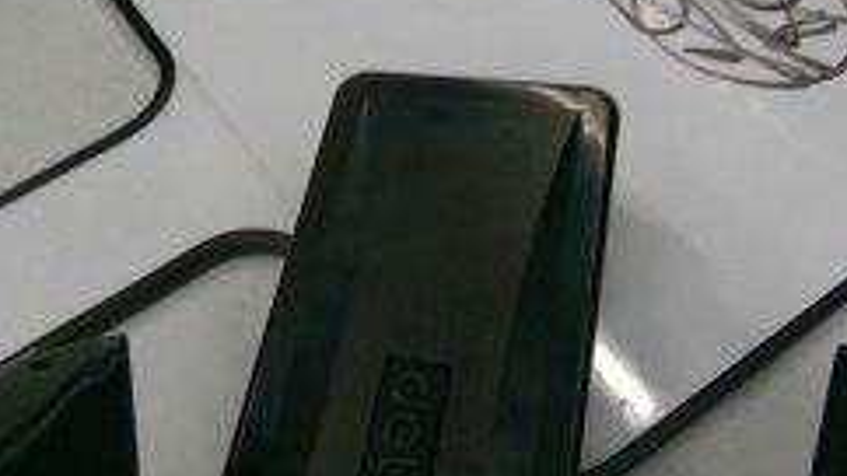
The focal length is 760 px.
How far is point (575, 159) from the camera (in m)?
0.120
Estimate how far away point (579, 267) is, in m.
0.113
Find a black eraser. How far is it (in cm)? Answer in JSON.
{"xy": [442, 400], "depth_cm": 10.7}
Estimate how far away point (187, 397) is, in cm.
14.4
